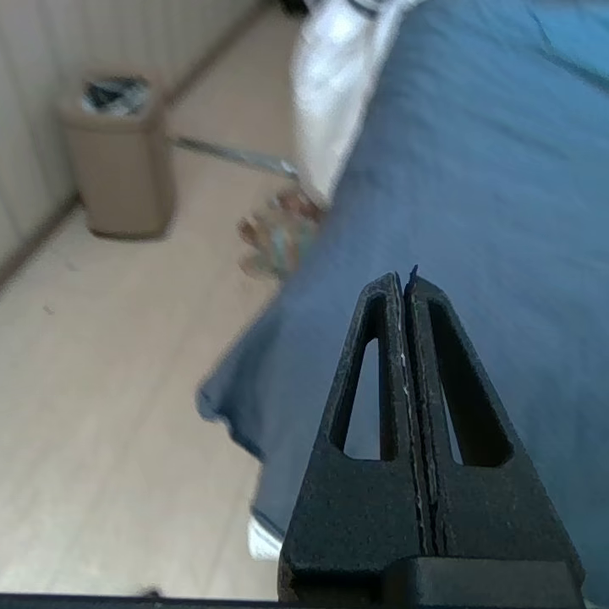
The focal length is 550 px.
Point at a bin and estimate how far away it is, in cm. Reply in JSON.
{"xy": [117, 146], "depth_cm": 89.2}
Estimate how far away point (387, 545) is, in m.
0.071
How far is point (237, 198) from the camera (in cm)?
110.7
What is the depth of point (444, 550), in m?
0.071
